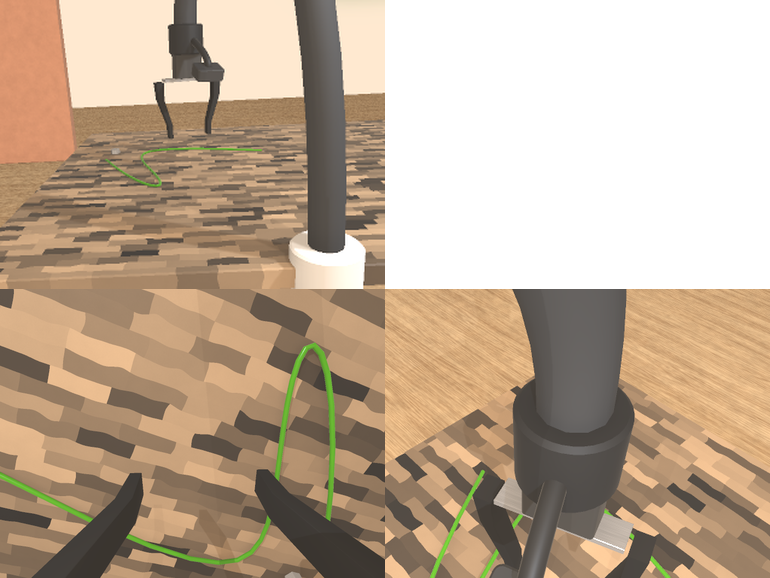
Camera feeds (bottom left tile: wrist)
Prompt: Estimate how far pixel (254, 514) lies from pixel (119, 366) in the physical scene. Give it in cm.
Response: 20.8 cm.

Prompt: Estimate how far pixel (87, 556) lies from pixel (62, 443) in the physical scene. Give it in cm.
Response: 14.9 cm.

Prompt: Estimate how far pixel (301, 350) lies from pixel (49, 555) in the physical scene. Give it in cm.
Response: 33.7 cm.

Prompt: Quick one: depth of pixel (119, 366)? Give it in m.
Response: 0.182 m.

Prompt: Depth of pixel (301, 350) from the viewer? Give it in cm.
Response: 18.7 cm.

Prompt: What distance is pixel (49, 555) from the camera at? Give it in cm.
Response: 24.5 cm.

